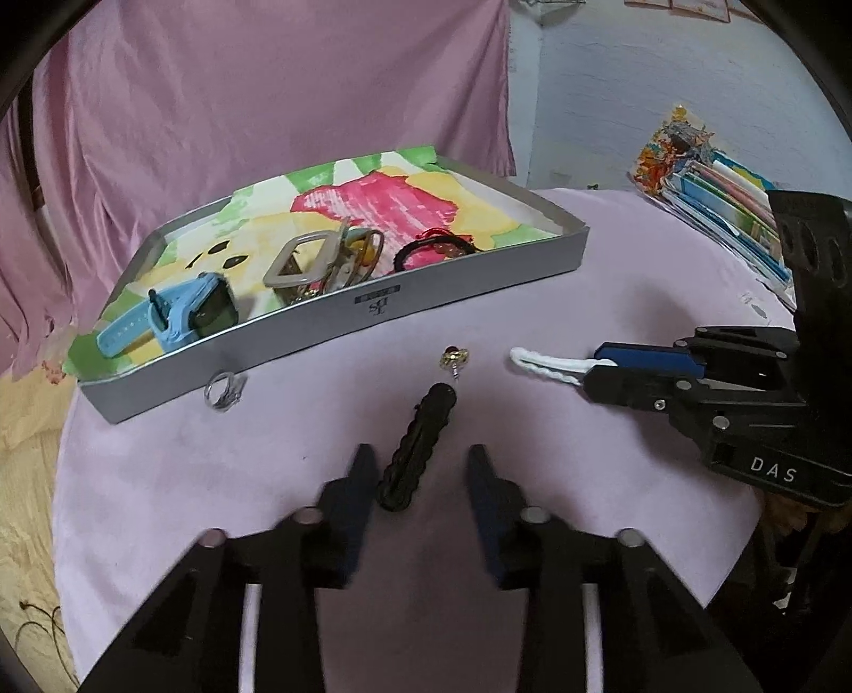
To get rid of the blue watch with a single half-width crop, which side should I cut away, left or right?
1) left
2) right
1)
After a horizontal mirror of the image, is the blue watch found to the left or right of the black clip?
1) left
2) right
2)
In a y-up frame laid over the photo, is the y component of the offset vector from the black clip toward the blue watch positive or negative?
1) positive
2) negative
1)
